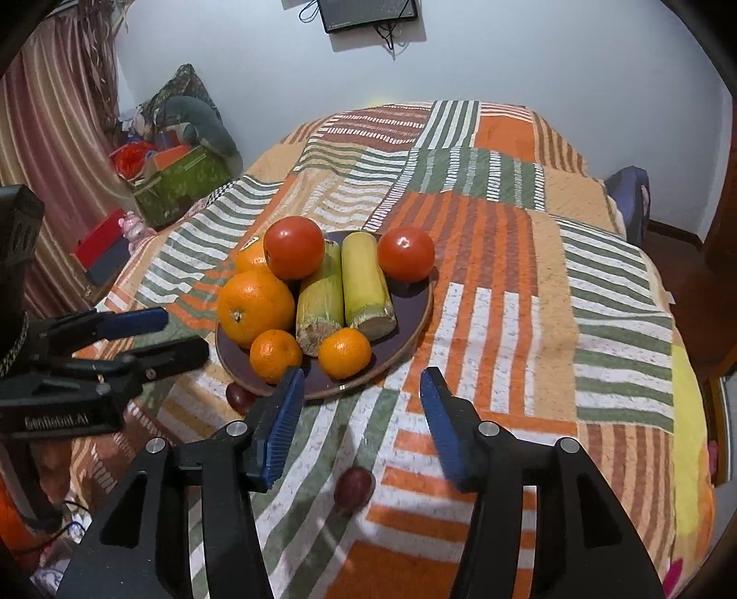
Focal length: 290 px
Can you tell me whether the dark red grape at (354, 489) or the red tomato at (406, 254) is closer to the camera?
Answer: dark red grape
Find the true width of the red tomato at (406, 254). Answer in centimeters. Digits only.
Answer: 4.4
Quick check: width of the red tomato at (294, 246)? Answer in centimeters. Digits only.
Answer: 4.6
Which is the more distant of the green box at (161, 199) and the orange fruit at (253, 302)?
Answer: green box
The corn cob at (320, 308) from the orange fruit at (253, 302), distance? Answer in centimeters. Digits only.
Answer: 4.9
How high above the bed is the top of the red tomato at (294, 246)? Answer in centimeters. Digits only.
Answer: 7.1
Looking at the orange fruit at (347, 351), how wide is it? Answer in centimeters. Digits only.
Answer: 3.3
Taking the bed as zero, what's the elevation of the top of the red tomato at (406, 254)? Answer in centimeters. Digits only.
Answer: 4.4
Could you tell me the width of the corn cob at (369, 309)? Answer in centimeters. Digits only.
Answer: 3.2
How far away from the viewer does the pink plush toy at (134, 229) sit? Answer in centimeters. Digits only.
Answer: 72.4
